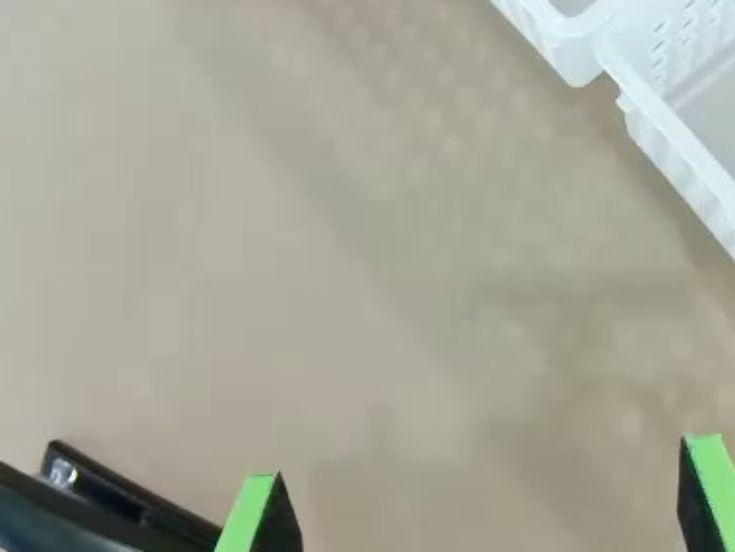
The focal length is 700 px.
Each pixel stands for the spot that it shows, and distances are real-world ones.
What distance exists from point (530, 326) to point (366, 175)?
0.08m

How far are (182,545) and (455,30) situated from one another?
0.721 ft

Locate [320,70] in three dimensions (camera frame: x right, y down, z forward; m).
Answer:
(-0.020, -0.082, 0.274)

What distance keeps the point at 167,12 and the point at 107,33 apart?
0.04 meters

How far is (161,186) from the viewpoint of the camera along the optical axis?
0.29 metres

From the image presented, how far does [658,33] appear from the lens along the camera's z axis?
7.41 inches

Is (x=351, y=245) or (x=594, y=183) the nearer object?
(x=594, y=183)

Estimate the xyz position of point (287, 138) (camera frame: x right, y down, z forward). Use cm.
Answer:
(-3.2, -5.4, 27.5)

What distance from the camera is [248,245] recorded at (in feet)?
0.91

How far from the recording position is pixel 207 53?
29.1 centimetres

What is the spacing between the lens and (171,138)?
0.29 metres

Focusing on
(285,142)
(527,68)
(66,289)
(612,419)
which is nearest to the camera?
(612,419)

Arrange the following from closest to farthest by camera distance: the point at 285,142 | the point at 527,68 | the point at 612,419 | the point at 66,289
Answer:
the point at 612,419, the point at 527,68, the point at 285,142, the point at 66,289

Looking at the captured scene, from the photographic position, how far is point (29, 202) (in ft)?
1.03

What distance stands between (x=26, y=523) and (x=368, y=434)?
0.14 metres

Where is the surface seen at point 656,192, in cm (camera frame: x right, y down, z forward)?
(10.2, -3.0, 23.2)

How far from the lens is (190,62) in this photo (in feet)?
0.96

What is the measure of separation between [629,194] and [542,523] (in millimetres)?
121

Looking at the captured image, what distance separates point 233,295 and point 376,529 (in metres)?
0.11

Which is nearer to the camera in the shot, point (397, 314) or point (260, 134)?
point (397, 314)

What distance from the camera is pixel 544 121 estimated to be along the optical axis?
246 mm

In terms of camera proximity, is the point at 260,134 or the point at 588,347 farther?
the point at 260,134

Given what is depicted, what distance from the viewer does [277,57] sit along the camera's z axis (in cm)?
28.1
